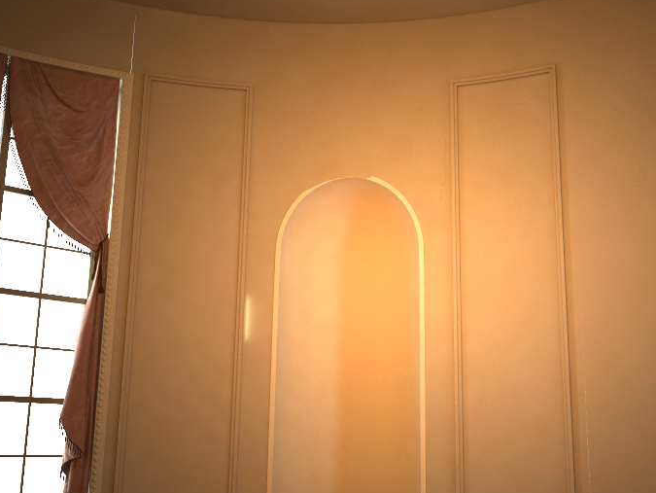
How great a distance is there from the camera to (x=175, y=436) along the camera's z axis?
5.28 meters

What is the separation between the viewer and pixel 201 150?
5745mm

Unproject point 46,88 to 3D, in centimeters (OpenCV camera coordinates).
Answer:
(-173, -97, 556)

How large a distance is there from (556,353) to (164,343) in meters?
2.38

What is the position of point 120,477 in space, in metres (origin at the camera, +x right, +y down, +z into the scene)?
(-1.20, 1.35, 5.15)

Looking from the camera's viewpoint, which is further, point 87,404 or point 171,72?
point 171,72

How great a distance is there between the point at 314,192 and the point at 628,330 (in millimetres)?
2210

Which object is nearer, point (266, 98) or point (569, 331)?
point (569, 331)

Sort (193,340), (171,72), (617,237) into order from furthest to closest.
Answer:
1. (171,72)
2. (193,340)
3. (617,237)

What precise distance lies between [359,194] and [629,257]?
1885 mm

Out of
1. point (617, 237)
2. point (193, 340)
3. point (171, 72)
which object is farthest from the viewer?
point (171, 72)

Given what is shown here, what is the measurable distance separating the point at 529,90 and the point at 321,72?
1.42 m

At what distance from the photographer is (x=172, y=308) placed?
5462 millimetres

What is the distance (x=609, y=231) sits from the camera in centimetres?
498

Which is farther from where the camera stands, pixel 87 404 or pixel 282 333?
pixel 282 333

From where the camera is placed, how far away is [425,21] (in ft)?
19.3

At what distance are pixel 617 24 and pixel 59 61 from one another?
3490 mm

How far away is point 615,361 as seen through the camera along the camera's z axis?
15.8 feet

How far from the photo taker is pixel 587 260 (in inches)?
198

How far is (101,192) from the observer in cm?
554

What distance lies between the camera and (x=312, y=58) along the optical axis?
5949 mm

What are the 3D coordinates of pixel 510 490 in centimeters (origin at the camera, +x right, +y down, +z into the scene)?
(107, 143, 495)

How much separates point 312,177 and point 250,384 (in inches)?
55.3
